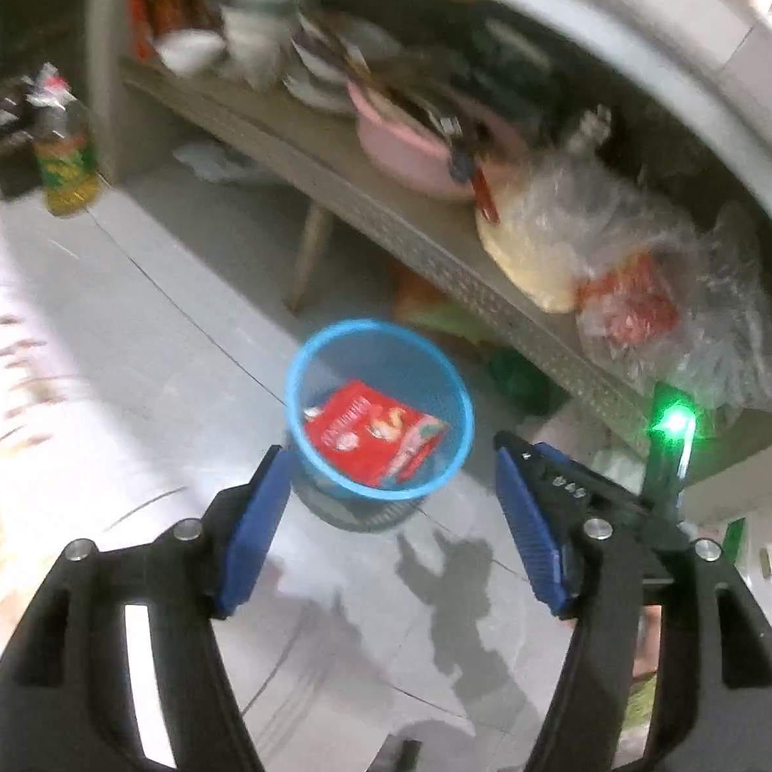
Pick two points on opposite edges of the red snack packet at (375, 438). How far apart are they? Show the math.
Physical size ≈ 17.4 cm
Endpoints: (320, 411), (422, 462)
Size in the image = √((422 - 320)² + (462 - 411)²) = 114 px
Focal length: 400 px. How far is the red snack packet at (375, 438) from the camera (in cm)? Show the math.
Depth = focal length × physical size / size in the image = 400 × 17.4 / 114 = 61.1 cm
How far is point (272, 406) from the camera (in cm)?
68.6
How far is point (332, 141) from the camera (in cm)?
52.6
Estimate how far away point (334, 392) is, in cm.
64.5
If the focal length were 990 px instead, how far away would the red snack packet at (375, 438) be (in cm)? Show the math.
Depth = focal length × physical size / size in the image = 990 × 17.4 / 114 = 151.1 cm
